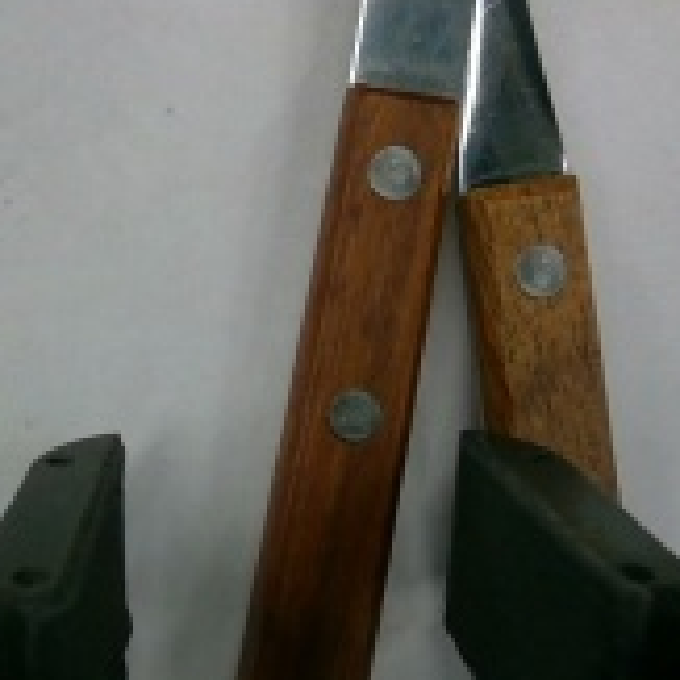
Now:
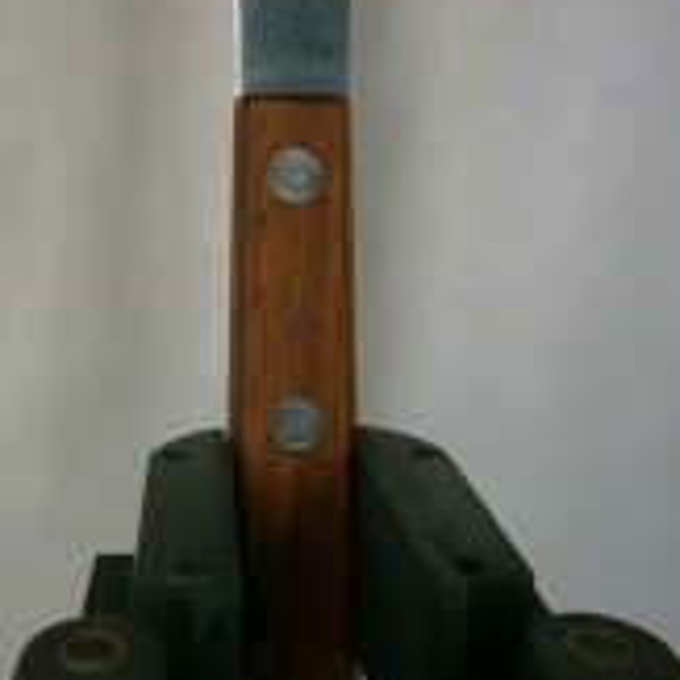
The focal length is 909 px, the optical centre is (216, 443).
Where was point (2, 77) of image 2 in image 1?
out of view
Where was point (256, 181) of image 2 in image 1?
moved
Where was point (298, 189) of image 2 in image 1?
moved
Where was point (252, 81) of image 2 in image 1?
moved
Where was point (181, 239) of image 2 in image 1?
out of view
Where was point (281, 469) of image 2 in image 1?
on the gripper
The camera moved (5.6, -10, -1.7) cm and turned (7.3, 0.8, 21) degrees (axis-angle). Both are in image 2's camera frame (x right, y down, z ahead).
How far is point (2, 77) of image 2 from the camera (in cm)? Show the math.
In image 1: out of view, so can't triangulate
Depth by eye ≈ 15.1 cm
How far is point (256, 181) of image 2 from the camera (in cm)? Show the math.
In image 1: it moved, so can't triangulate
Depth by eye ≈ 8.7 cm
